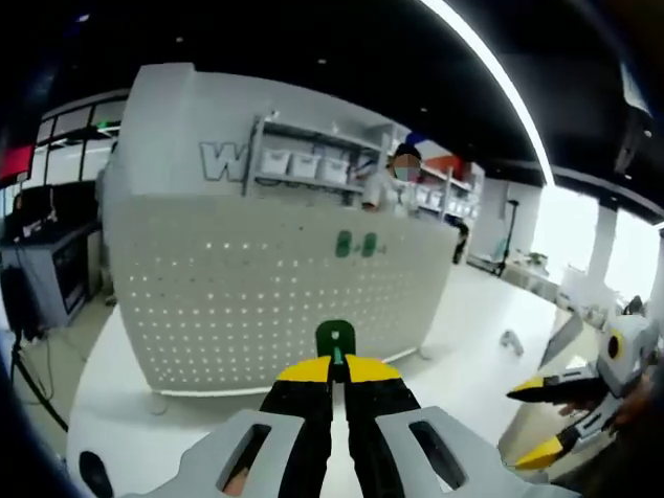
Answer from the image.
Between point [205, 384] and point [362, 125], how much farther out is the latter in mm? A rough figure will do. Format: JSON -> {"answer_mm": 2616}
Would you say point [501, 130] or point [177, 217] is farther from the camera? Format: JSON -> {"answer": "point [501, 130]"}
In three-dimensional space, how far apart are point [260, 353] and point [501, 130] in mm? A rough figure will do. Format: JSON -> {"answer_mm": 4419}
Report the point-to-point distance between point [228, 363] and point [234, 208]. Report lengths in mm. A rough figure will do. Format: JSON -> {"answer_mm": 267}
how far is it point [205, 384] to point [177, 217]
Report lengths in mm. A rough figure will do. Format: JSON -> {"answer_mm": 311}
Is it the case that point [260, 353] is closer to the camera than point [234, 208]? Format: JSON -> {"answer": false}
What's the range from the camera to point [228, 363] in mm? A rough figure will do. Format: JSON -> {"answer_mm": 327}
